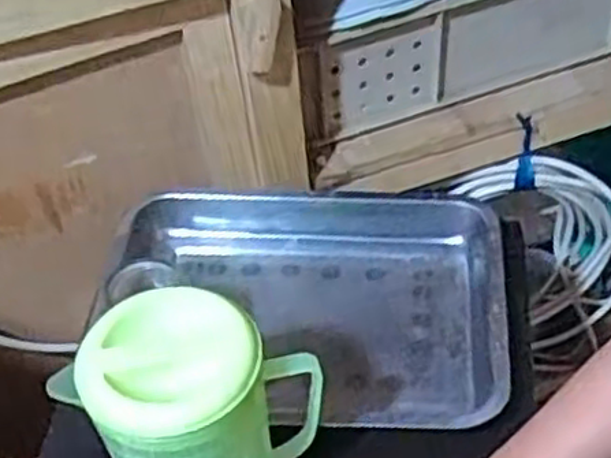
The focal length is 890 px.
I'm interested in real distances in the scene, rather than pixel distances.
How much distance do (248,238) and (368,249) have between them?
0.12 metres

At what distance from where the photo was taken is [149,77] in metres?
0.86

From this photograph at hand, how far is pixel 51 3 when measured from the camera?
2.427 feet

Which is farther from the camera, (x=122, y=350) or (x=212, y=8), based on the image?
(x=212, y=8)

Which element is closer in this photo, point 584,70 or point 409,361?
point 409,361

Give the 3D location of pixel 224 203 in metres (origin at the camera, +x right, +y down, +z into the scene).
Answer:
(-0.078, -0.024, 0.870)

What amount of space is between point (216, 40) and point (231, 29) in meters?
0.02

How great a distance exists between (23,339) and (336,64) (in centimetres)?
44.3

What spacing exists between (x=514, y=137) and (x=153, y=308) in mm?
635

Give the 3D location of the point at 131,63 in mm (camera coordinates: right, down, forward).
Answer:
(-160, -151, 841)

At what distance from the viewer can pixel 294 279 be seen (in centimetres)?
83.1

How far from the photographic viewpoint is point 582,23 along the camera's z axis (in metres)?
1.08

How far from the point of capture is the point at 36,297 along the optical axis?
36.68 inches

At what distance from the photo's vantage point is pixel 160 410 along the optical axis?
501 millimetres

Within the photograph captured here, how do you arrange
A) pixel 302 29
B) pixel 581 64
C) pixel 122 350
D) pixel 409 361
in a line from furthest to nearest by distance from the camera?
pixel 581 64 → pixel 302 29 → pixel 409 361 → pixel 122 350

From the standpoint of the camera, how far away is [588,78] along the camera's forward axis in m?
1.11

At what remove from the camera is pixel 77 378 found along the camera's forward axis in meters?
0.52

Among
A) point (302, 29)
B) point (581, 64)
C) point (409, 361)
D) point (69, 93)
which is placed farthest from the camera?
point (581, 64)

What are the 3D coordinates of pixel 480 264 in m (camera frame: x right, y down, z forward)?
(0.162, 0.034, 0.826)

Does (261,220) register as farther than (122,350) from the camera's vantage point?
Yes

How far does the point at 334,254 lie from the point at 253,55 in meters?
0.20

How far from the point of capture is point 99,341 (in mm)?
530

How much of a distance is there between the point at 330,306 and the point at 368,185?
239mm
